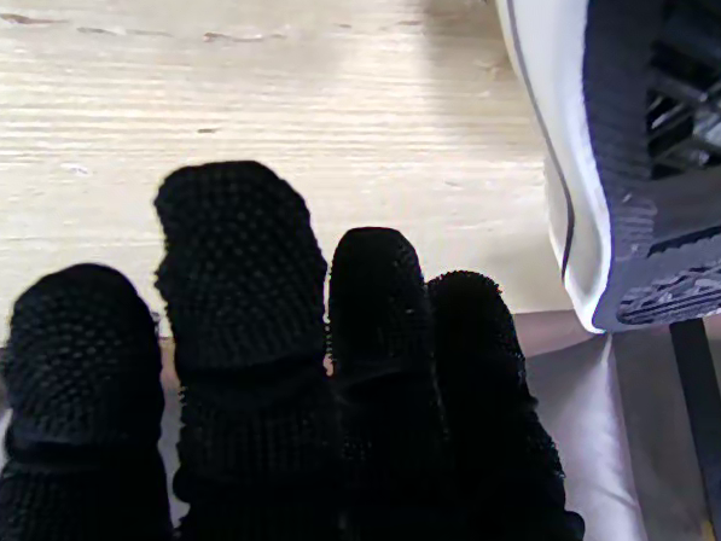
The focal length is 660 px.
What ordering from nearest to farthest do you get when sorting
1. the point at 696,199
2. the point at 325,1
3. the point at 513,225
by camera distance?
the point at 696,199
the point at 325,1
the point at 513,225

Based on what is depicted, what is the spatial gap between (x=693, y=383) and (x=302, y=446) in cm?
28.0

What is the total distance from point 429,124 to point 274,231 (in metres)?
0.127

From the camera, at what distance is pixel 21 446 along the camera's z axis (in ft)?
0.259

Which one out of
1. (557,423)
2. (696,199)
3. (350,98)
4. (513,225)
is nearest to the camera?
(696,199)

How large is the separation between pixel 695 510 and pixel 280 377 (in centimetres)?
46.6

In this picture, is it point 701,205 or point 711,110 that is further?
point 701,205

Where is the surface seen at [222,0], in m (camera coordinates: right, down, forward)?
(-0.027, -0.052, 0.129)

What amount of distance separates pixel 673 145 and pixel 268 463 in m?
0.060

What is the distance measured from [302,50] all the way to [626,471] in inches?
15.96

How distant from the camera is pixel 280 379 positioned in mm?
70

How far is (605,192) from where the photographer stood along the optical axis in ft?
0.285

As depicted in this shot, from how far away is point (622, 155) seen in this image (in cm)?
7.8

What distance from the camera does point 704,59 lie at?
0.065m

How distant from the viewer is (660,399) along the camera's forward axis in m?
0.469

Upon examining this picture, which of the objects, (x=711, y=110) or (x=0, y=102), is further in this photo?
(x=0, y=102)

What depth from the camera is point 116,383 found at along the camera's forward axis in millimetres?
77

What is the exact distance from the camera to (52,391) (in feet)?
0.248

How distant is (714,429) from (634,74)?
0.278 metres

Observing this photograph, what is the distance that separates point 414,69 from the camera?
158 millimetres

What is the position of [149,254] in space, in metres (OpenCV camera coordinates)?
(-0.083, -0.006, 0.260)

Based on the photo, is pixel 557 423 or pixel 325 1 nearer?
pixel 325 1

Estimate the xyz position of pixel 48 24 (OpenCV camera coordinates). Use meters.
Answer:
(-0.061, -0.048, 0.130)
